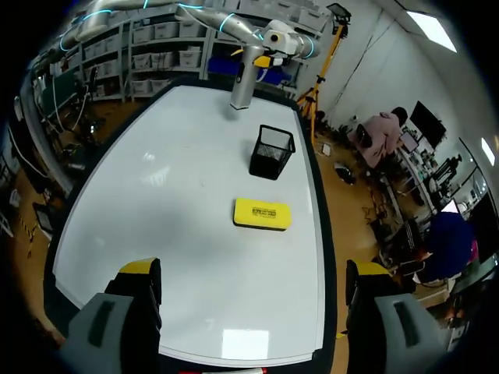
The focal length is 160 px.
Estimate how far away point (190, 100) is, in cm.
54.2
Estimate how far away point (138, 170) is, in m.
0.315
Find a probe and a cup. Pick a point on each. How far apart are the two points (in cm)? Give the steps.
Probe: at (242, 78), depth ~ 33.8 cm
Cup: at (272, 150), depth ~ 32.5 cm
Difference across the image ~ 20.9 cm
Depth difference = 33.8 - 32.5 = 1.3 cm
Distance = sqrt(difference across the image**2 + depth difference**2) = sqrt(20.9**2 + 1.3**2) = 20.9 cm
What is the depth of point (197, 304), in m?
0.205
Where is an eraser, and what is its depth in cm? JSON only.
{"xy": [263, 213], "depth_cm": 30.2}
